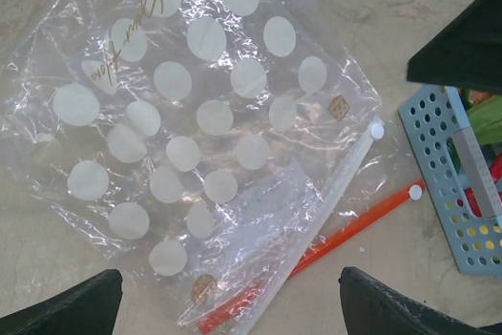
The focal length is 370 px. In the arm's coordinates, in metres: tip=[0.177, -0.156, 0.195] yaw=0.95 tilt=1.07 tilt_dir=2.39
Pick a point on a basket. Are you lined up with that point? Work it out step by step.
Basket: pixel (484, 243)
Where the gripper would land if lowered vertically: (189, 288)
Error right in the image ≈ 0.262 m
Error up in the image ≈ 0.039 m
Image right, in the arm's axes = (cos(yaw), sin(yaw)) = (cos(0.95), sin(0.95)) = (0.582, 0.813)
Image up, in the arm's axes = (-sin(yaw), cos(yaw)) = (-0.813, 0.582)
Move = error right · image right + error up · image up = 0.262 · (0.582, 0.813) + 0.039 · (-0.813, 0.582) = (0.121, 0.236) m
Goal = tip + move = (0.177, -0.156) + (0.121, 0.236) = (0.298, 0.080) m
Length of the move = √(0.121² + 0.236²) = 0.265 m
Lined up (within 0.02 m)? 0.265 ≥ 0.02, so no
